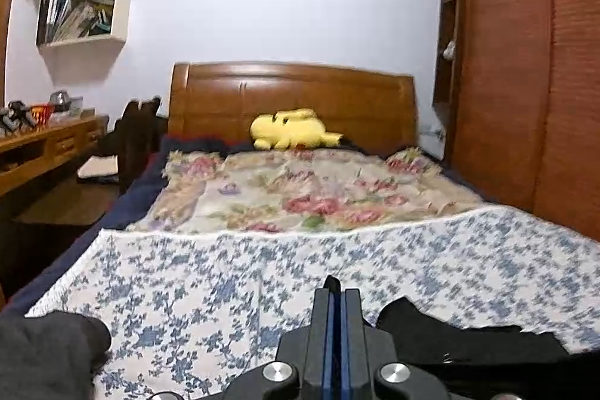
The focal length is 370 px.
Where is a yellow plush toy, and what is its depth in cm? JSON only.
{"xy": [282, 130], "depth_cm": 185.9}
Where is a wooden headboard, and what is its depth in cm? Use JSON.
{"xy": [216, 98], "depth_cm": 193.0}
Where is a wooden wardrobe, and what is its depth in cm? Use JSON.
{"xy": [580, 87], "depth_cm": 104.4}
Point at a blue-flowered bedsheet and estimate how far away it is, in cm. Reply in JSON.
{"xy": [196, 310], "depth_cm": 61.5}
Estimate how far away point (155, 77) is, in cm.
190.1
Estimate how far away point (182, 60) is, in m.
1.91
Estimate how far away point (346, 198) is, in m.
1.40
